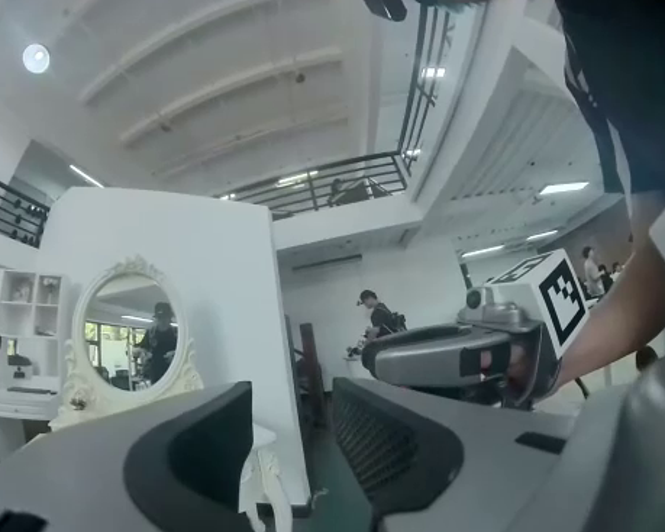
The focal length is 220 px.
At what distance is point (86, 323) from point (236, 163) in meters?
5.445

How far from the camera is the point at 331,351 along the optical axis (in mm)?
3696

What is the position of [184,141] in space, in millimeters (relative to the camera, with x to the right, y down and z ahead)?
(-3207, -2926, 3878)

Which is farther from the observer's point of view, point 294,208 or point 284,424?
point 294,208

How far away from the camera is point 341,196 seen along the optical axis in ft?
11.282

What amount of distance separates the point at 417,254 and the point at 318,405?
3.228 metres

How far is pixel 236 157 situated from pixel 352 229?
12.531ft

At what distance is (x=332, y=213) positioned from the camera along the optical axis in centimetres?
318.2

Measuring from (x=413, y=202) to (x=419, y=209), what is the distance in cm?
13.2

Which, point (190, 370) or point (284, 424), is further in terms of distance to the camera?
point (284, 424)

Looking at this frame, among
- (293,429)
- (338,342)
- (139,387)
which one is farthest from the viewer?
(338,342)

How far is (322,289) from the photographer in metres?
3.985

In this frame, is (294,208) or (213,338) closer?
(213,338)

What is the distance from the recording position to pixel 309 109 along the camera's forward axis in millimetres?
4311

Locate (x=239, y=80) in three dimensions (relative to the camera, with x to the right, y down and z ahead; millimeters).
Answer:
(-1563, -3558, 3189)

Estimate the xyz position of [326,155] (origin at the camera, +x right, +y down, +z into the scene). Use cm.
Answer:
(-8.2, -299.6, 567.7)

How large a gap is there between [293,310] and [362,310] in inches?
49.19

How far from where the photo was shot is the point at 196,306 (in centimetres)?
118.2

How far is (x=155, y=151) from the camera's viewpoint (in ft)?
12.202

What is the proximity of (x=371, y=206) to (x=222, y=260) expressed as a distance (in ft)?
7.928

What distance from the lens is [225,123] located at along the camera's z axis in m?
3.952

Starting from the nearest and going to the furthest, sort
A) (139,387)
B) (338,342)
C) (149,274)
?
(139,387)
(149,274)
(338,342)

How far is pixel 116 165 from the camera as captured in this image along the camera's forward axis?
3.104m
